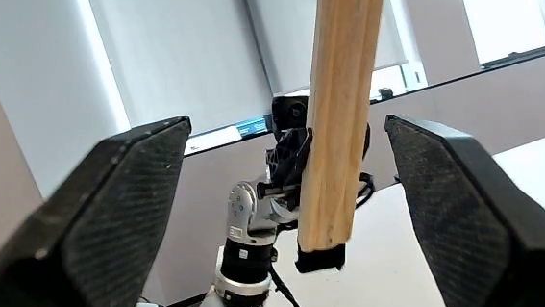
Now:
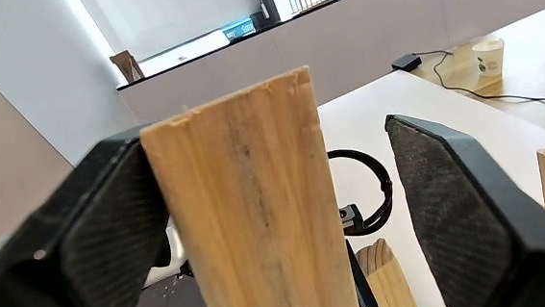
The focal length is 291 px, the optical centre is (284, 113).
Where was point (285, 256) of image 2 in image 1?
moved
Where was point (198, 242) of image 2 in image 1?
moved
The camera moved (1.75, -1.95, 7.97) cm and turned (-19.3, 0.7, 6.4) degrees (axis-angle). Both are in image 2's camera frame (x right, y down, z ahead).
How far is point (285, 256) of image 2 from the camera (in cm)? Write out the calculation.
Same point in image 1: it moved, so can't triangulate
Estimated depth ≈ 8.4 cm
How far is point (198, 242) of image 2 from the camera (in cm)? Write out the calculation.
Same point in image 1: it moved, so can't triangulate
Estimated depth ≈ 7.2 cm
